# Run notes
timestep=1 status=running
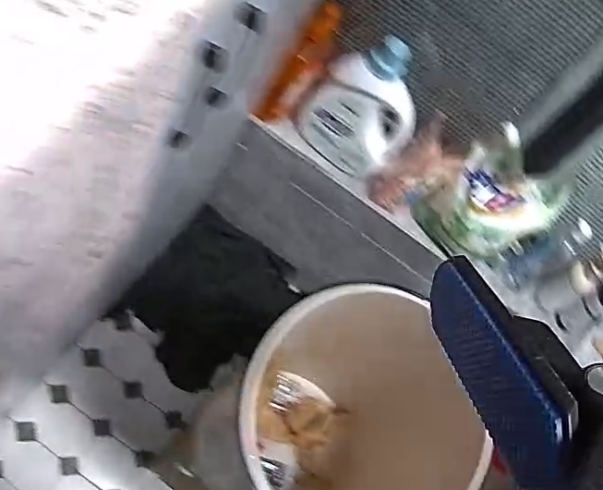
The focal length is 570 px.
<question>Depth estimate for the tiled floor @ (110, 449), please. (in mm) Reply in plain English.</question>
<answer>In this image, the depth of the tiled floor @ (110, 449) is roughly 977mm.</answer>
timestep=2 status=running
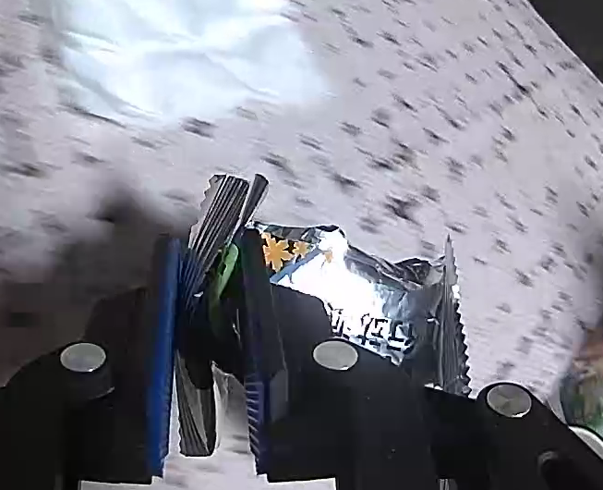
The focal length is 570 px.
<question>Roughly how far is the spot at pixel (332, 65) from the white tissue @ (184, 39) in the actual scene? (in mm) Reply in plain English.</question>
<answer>From the spot at pixel (332, 65) to the white tissue @ (184, 39) it is 73mm.</answer>
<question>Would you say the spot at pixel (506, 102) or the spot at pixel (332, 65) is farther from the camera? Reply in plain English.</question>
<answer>From the camera's viewpoint, the farther of the spot at pixel (506, 102) and the spot at pixel (332, 65) is the spot at pixel (506, 102).</answer>
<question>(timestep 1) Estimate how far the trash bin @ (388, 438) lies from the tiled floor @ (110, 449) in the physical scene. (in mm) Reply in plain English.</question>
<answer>The tiled floor @ (110, 449) and the trash bin @ (388, 438) sit about 586mm from each other.</answer>
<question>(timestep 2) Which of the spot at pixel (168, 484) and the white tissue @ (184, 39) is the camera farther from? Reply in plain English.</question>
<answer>Seen from the camera, of the spot at pixel (168, 484) and the white tissue @ (184, 39) the further one is the white tissue @ (184, 39).</answer>
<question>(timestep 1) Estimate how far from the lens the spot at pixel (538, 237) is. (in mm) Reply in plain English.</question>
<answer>Along the camera's viewing axis, the spot at pixel (538, 237) is 955mm out.</answer>
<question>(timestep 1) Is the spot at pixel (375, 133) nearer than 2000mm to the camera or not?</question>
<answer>yes</answer>
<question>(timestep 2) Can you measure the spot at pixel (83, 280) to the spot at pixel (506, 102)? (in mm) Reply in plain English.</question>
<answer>The actual distance between the spot at pixel (83, 280) and the spot at pixel (506, 102) is close to 256mm.</answer>
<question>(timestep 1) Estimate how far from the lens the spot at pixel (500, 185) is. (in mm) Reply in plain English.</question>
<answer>The z-distance from the camera to the spot at pixel (500, 185) is 866mm.</answer>
